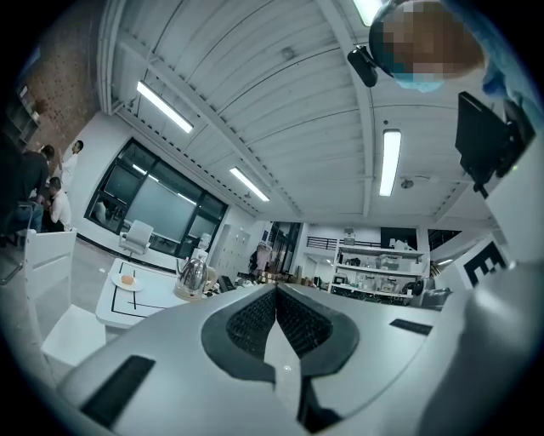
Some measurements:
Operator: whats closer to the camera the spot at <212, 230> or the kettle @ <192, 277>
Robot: The kettle @ <192, 277> sits closer.
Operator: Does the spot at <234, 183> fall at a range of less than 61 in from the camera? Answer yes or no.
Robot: no
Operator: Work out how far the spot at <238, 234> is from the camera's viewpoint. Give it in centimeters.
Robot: It's 398.7 cm away.
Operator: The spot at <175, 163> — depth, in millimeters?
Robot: Roughly 2782 mm from the viewpoint.
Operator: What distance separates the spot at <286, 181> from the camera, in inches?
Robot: Around 112.2 in.
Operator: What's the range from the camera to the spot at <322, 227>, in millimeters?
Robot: Close to 7018 mm.
